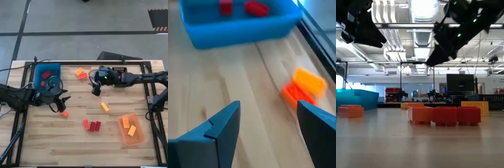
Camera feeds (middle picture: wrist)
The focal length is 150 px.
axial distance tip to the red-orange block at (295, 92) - 15.8cm
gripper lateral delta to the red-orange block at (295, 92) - 5.7cm right
